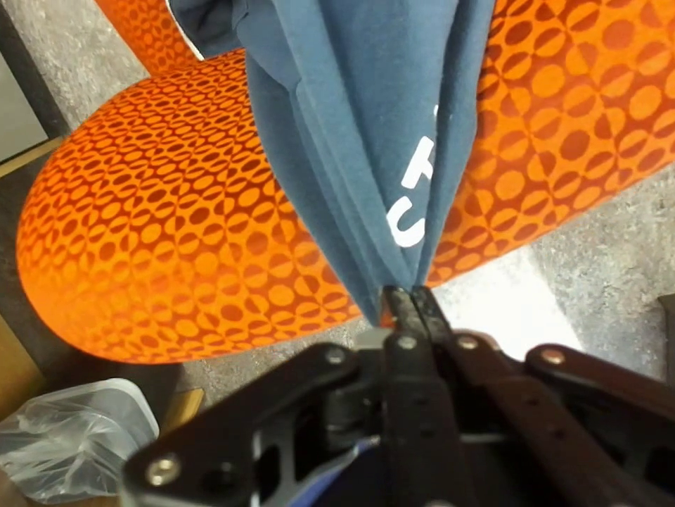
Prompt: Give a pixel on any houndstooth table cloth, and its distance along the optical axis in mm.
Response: I can't spot any houndstooth table cloth.

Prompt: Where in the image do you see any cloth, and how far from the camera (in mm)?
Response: column 363, row 105, 189 millimeters

